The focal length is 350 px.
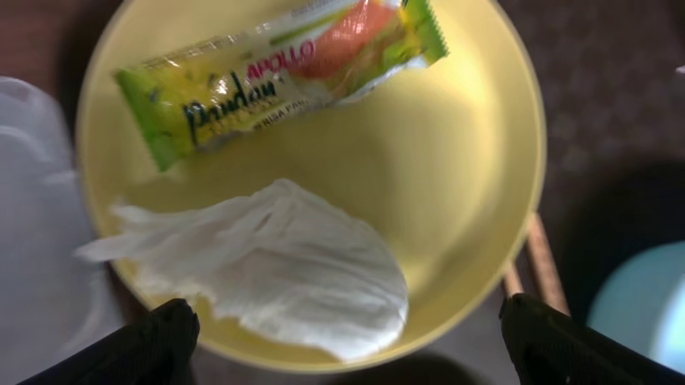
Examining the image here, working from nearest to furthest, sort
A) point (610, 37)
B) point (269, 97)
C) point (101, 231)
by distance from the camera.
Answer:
point (101, 231) → point (269, 97) → point (610, 37)

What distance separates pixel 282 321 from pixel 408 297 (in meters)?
0.054

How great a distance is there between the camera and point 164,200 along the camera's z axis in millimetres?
146

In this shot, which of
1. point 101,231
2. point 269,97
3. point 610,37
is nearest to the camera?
point 101,231

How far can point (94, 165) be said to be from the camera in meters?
0.133

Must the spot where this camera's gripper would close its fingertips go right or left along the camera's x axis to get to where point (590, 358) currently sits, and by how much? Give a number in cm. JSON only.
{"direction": "right", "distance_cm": 4.2}

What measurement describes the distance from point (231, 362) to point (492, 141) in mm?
148

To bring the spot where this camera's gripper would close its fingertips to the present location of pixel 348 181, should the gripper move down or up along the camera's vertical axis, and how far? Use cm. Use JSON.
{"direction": "up", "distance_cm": 3.9}

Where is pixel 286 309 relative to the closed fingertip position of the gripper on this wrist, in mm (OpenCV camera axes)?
(-21, 10, 34)

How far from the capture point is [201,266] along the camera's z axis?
0.422 feet

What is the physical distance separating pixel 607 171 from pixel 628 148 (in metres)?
0.016

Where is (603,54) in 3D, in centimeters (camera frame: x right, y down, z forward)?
(12.7, -6.8, 16.9)

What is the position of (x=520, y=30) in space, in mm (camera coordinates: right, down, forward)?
(85, -79, 168)

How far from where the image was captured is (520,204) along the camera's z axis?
14.4cm

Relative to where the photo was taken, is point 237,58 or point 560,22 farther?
point 560,22

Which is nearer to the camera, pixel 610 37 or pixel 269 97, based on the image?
pixel 269 97

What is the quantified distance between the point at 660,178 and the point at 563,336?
0.152 meters

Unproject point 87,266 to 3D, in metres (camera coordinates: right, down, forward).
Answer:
(-0.107, 0.030, 0.142)

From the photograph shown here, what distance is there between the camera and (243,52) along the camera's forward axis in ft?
0.473

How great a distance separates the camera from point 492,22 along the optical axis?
143 millimetres

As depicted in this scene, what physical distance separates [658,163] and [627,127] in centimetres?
2.2

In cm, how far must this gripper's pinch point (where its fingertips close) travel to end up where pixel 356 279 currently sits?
3.9

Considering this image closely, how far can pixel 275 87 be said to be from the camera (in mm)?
149

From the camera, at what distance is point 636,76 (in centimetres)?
16.9

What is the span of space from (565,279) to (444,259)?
0.196 feet

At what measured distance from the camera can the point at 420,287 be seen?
0.150 meters

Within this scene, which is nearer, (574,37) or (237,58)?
(237,58)
